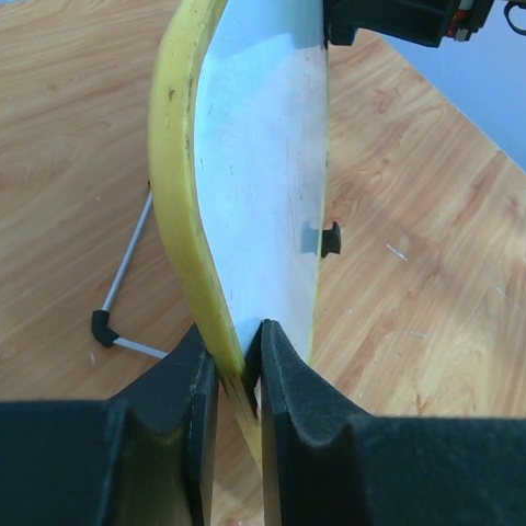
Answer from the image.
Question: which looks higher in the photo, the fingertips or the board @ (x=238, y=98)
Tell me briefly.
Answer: The board @ (x=238, y=98) is higher in the photo.

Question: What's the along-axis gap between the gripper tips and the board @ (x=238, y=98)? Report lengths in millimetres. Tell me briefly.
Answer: Estimated 33 mm.

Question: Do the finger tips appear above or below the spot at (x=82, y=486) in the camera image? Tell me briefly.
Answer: In the camera image, the finger tips are above the spot at (x=82, y=486).

